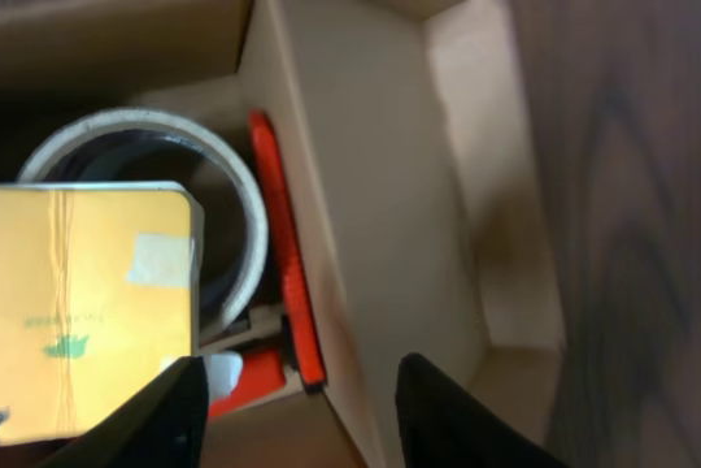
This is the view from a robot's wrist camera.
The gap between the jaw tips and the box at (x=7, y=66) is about 143 mm.
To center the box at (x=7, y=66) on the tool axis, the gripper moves 100 mm to the left and 63 mm up.
